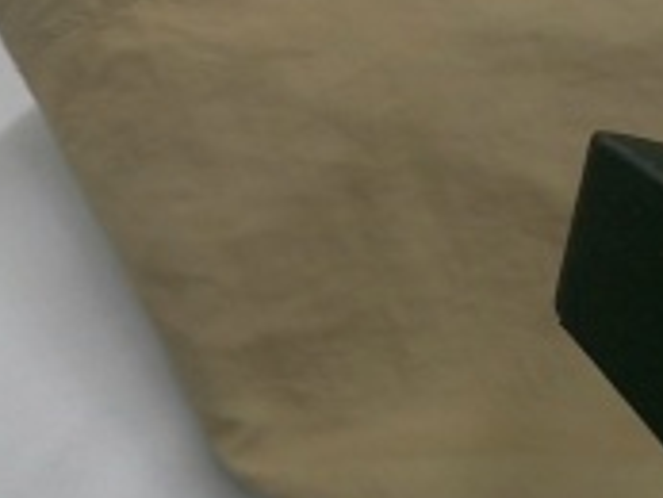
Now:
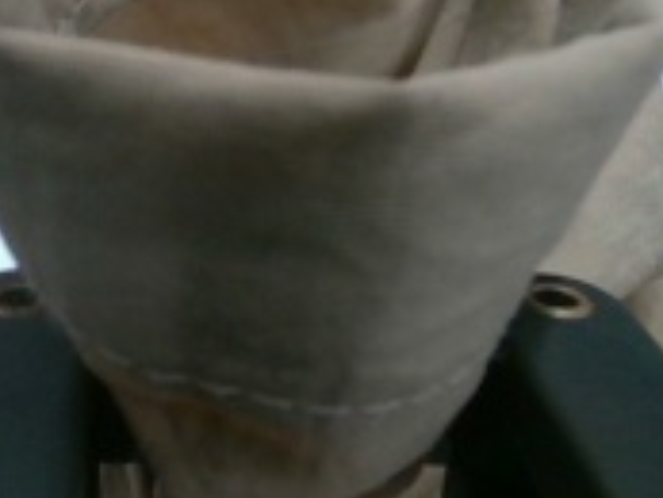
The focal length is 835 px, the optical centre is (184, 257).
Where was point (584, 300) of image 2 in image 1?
on the gripper
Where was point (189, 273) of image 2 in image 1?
moved
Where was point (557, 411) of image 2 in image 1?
on the gripper
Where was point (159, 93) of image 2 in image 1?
moved
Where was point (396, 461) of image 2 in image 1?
on the gripper
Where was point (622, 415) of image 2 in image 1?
on the gripper
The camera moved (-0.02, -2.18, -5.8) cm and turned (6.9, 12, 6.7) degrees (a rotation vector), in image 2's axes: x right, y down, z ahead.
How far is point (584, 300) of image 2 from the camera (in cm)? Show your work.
Same point in image 1: it moves with the camera, so can't triangulate
Estimated depth ≈ 8.4 cm
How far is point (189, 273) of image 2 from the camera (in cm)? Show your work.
Same point in image 1: it moved, so can't triangulate
Estimated depth ≈ 5.8 cm
